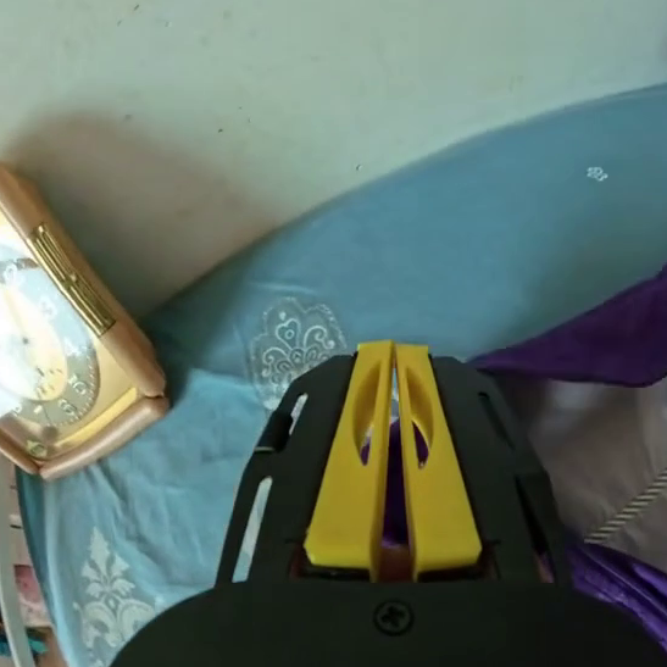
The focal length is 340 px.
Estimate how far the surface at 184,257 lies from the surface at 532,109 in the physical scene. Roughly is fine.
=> Estimated: 60 cm.
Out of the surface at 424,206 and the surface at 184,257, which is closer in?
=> The surface at 424,206 is nearer.
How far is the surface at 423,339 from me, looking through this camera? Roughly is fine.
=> Somewhere near 33 cm.
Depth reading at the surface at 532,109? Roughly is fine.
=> Close to 42 cm.
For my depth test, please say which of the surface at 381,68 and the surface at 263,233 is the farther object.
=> The surface at 263,233 is deeper.
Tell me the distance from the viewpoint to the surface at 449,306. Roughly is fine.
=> Roughly 34 cm from the viewpoint.
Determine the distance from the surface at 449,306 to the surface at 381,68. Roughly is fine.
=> My estimate is 32 cm.
